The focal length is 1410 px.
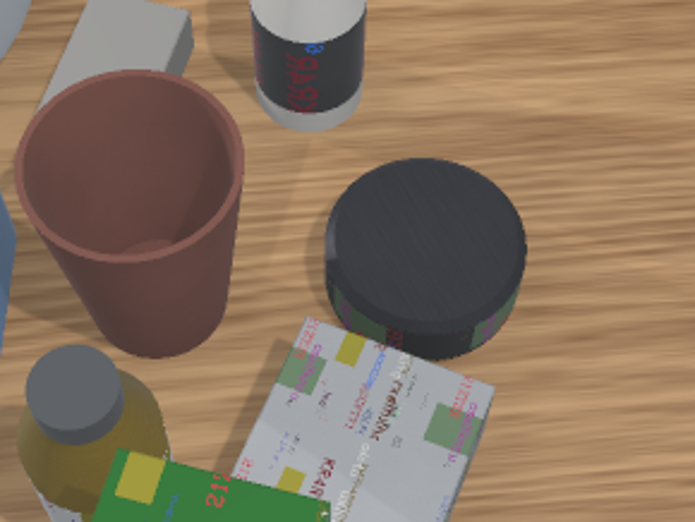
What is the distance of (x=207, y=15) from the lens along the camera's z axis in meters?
0.684

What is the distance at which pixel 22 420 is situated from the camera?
1.576ft

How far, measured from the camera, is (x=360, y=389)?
0.539m

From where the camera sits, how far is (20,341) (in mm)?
599

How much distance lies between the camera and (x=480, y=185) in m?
0.599

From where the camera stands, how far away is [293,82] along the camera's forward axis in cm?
62.0

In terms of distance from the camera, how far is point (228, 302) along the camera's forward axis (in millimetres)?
609

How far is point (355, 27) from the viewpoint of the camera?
601 millimetres
